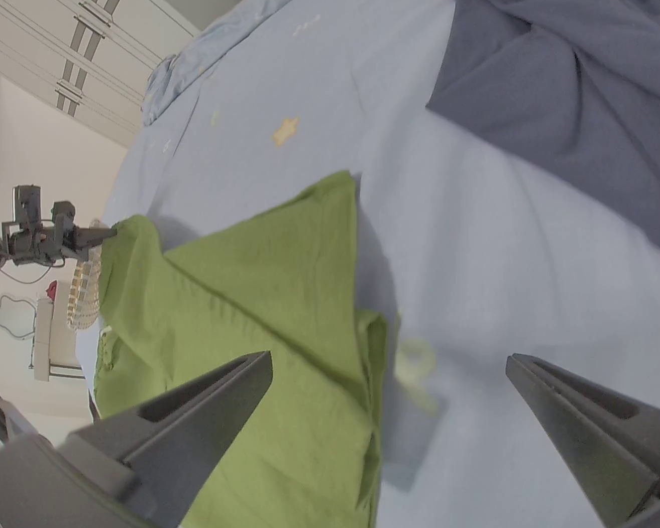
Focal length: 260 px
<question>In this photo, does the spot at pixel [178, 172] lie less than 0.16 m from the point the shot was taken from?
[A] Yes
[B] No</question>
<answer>[B] No</answer>
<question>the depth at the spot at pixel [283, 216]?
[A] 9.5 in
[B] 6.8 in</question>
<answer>[B] 6.8 in</answer>
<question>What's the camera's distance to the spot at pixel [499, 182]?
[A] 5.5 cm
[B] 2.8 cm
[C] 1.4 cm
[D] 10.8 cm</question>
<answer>[D] 10.8 cm</answer>
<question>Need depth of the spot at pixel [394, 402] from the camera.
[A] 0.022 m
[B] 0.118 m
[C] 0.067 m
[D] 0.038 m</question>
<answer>[B] 0.118 m</answer>
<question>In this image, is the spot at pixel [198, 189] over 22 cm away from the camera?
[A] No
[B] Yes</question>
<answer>[B] Yes</answer>
